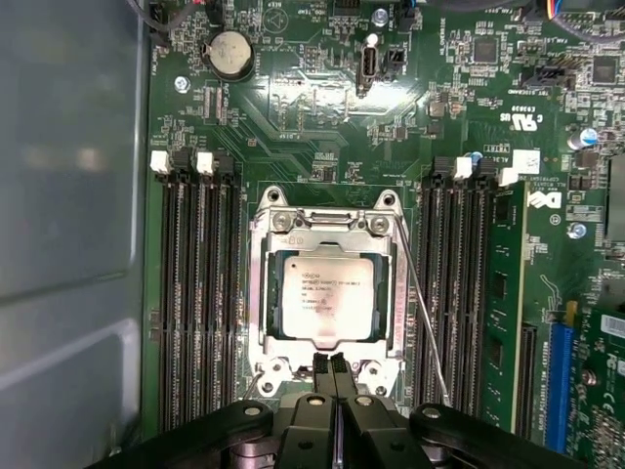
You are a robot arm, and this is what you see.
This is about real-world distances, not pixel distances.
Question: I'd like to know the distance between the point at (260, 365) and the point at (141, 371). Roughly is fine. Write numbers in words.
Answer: six centimetres

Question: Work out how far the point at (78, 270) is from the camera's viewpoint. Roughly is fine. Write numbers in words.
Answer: fourteen centimetres

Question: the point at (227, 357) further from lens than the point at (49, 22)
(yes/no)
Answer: yes

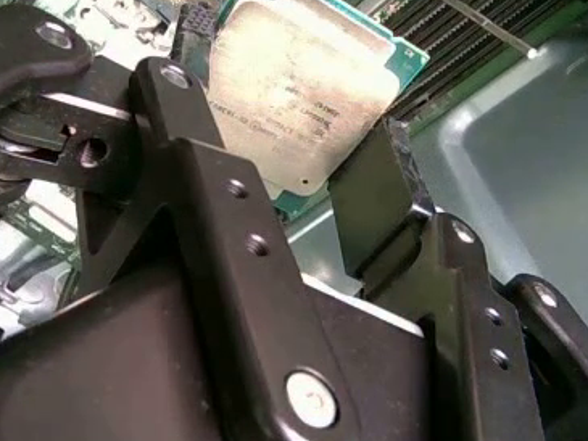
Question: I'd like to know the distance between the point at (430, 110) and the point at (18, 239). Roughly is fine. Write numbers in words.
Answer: nineteen centimetres

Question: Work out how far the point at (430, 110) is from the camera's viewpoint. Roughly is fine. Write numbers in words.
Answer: twenty-five centimetres

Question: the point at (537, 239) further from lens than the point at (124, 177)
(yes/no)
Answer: yes

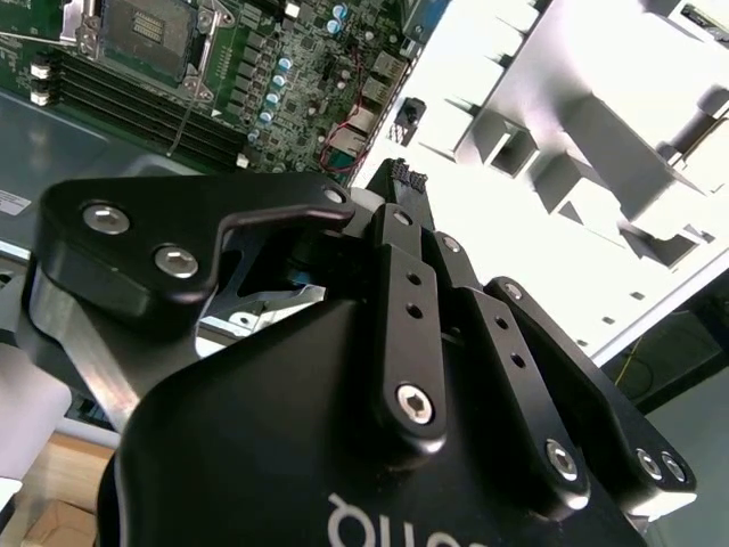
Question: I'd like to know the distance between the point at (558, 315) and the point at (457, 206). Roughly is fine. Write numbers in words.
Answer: eighteen centimetres

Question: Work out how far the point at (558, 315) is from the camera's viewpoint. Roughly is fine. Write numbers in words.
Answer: forty-seven centimetres

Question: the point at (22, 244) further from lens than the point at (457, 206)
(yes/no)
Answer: no

